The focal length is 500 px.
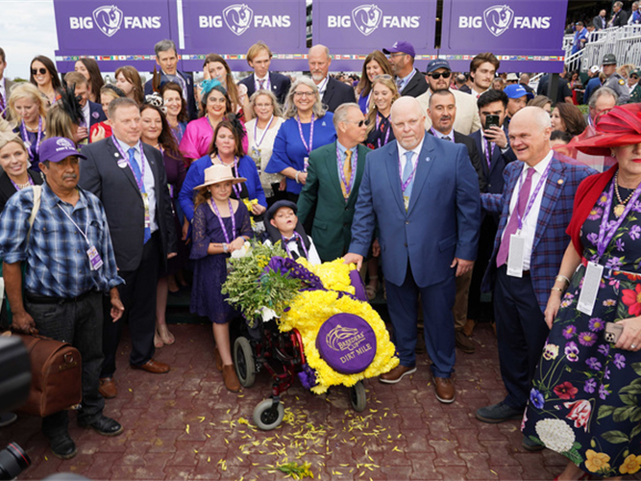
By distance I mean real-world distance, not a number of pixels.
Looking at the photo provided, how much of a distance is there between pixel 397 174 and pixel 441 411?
6.50 ft

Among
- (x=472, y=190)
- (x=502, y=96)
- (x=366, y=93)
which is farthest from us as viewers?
(x=366, y=93)

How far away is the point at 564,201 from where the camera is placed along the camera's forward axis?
11.1ft

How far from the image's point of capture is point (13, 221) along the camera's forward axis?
132 inches

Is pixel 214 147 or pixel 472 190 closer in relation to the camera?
pixel 472 190

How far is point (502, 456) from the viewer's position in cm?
357

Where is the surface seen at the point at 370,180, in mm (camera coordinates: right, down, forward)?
(424, -508, 4265)

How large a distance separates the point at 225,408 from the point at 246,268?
1208mm

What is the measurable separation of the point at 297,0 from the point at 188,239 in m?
5.53

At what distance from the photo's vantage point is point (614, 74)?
949 centimetres

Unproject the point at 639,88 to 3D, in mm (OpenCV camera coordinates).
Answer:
(6543, -3123, 10204)

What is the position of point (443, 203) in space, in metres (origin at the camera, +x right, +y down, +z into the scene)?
(0.99, -0.30, 4.03)

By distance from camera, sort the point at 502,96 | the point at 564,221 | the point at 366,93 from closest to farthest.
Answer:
1. the point at 564,221
2. the point at 502,96
3. the point at 366,93

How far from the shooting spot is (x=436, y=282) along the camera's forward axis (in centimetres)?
416

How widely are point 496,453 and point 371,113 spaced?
144 inches

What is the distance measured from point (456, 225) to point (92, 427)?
3.31 meters

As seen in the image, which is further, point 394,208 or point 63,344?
point 394,208

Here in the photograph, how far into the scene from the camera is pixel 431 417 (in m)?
4.05

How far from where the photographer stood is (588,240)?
115 inches

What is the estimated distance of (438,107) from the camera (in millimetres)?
4714

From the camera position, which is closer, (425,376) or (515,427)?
(515,427)

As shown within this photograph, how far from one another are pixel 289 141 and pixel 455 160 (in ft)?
6.68

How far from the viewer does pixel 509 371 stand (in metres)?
3.93
